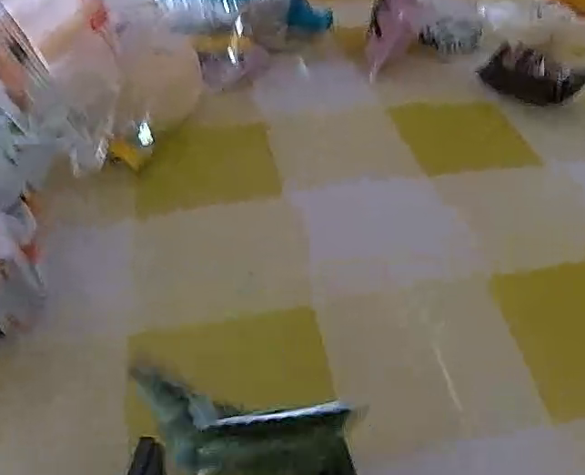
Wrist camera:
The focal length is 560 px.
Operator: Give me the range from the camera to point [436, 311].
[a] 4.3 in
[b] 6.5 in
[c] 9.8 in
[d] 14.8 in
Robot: [b]
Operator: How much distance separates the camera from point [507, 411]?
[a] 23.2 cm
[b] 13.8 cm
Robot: [b]
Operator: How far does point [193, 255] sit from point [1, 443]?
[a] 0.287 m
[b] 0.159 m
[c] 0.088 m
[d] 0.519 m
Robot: [c]
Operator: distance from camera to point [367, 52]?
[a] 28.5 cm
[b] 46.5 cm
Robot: [a]
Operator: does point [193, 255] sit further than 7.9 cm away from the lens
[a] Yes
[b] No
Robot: [a]
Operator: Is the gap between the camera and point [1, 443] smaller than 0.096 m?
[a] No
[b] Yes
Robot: [a]
